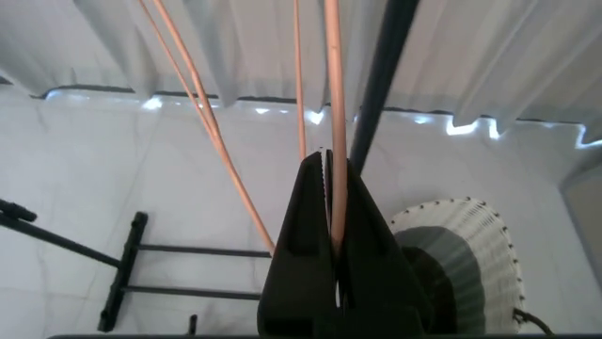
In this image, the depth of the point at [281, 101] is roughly 1.4 m.
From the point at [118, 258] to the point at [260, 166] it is 0.6 m.
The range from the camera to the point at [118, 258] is 1.1 m.
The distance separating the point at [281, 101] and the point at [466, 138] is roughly 0.8 m.
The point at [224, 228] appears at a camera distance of 1.2 m.
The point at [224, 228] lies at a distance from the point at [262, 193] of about 0.2 m.
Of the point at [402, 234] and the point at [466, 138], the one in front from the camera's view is the point at [402, 234].
